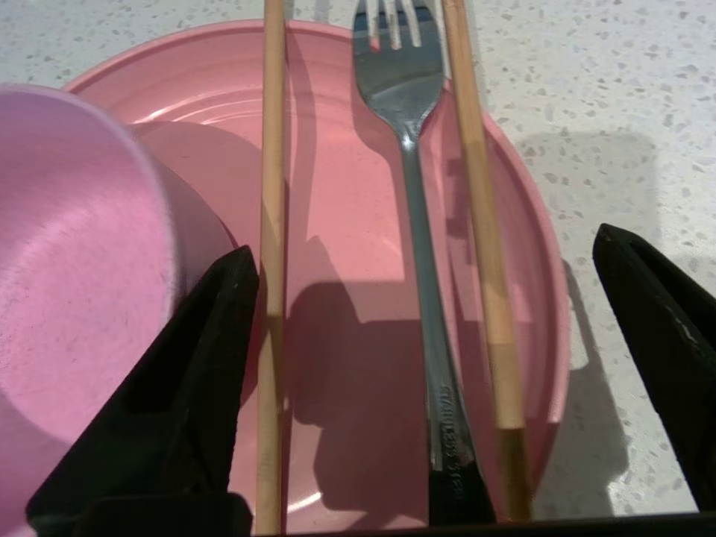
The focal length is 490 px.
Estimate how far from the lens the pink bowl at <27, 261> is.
Looks like 17.3 cm.

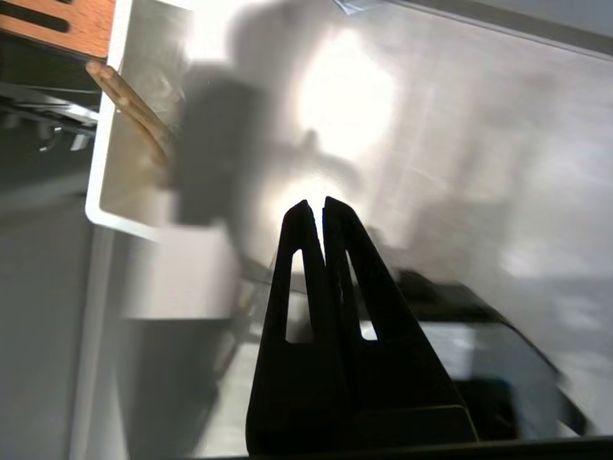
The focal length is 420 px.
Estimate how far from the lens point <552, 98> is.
Looks like 78.6 cm.

